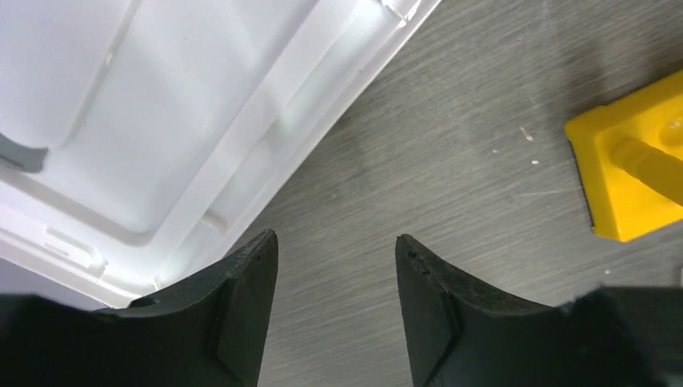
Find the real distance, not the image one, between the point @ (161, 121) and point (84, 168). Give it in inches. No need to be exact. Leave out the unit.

2

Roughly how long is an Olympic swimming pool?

50 metres

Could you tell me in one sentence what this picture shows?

A close view past two black gripper fingers shows a grey wood-grain surface with a white plastic tray on the left and a yellow object on the right.

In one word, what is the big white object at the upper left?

Tray

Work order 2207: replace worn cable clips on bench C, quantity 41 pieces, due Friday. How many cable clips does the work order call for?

41 pieces

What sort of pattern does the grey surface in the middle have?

A streaky wood grain

